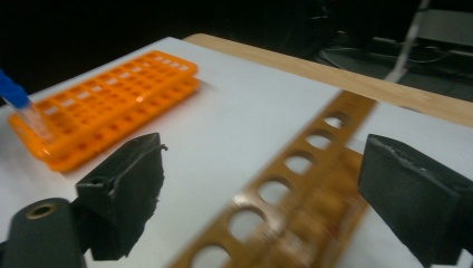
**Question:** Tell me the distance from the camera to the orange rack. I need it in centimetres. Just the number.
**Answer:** 31.6

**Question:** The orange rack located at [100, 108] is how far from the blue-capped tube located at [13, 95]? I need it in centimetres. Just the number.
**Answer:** 9.6

